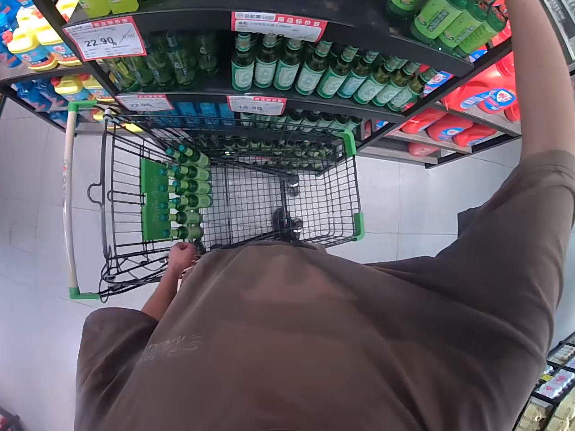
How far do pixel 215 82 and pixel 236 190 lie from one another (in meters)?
0.54

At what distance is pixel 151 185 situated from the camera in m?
0.80

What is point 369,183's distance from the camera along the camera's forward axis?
1.66m

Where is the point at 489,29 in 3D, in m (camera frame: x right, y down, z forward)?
(0.353, -0.304, 0.301)

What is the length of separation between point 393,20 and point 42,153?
1865mm

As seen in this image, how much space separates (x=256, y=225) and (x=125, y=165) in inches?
23.58

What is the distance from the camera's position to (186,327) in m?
0.28

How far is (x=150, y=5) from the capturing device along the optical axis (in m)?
0.31

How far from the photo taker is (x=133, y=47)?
36.1 centimetres

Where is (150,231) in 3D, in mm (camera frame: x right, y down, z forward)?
(-419, 57, 785)

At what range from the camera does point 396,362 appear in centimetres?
21.2

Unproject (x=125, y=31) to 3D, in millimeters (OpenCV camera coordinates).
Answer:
(-264, -296, 323)

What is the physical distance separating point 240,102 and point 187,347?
22.42 inches

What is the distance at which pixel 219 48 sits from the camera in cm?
54.9

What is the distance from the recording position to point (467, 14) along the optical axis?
0.29m

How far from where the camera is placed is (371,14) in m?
0.38
